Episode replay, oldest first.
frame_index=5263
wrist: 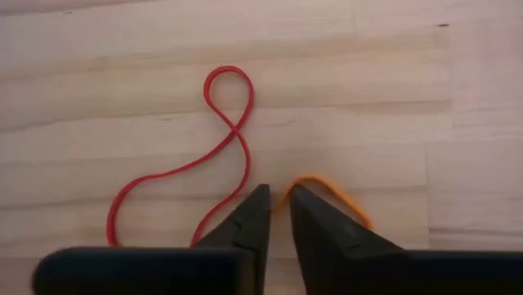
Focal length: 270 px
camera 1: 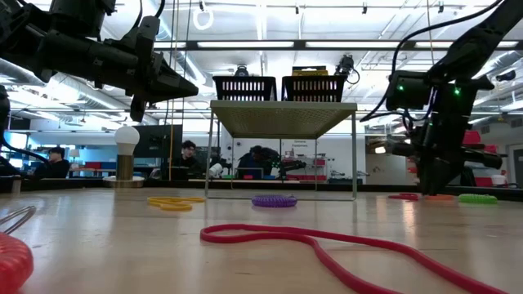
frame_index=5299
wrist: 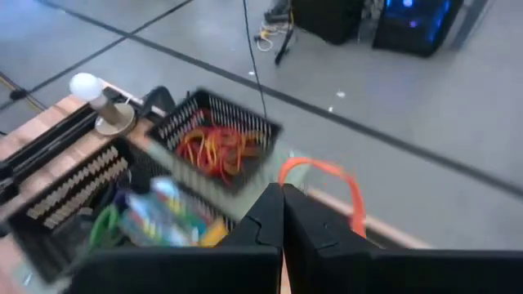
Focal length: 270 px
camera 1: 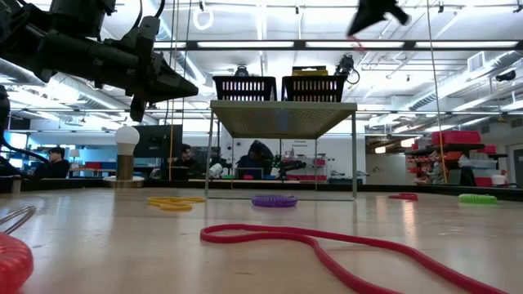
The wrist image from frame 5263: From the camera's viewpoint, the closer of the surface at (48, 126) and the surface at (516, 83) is the surface at (516, 83).
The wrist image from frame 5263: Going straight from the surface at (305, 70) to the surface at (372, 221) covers 7 centimetres.
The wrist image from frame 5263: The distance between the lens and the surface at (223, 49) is 11 centimetres.
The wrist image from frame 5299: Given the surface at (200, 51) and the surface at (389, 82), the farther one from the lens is the surface at (200, 51).
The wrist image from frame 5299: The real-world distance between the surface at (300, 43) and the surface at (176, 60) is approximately 110 centimetres.
